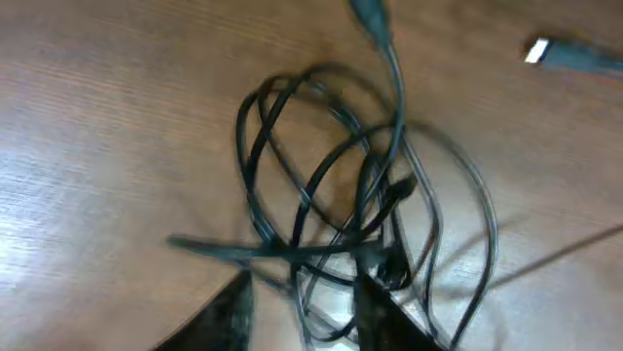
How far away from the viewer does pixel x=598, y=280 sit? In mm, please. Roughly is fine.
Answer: 210 millimeters
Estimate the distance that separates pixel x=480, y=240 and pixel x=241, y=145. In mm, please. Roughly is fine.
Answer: 153 millimeters
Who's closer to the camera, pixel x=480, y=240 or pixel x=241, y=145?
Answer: pixel x=241, y=145
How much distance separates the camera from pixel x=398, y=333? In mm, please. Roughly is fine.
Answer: 61 millimeters
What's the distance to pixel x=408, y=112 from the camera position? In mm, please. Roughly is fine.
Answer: 167 millimeters
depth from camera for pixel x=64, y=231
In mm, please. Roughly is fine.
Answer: 166 millimeters
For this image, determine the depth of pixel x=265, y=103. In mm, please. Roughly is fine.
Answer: 159 millimeters
